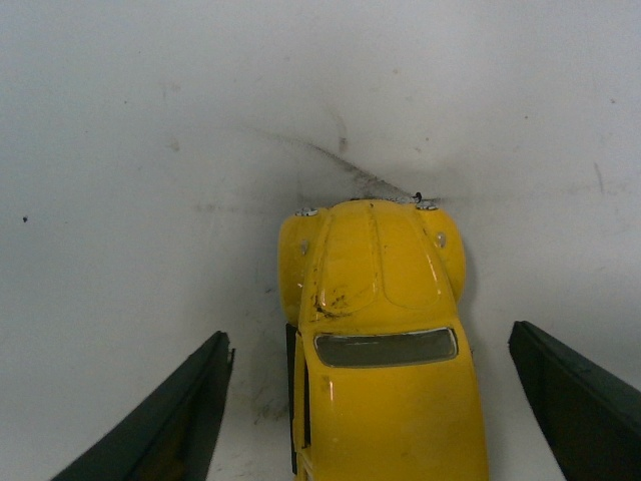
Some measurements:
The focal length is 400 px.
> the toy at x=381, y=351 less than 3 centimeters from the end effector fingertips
yes
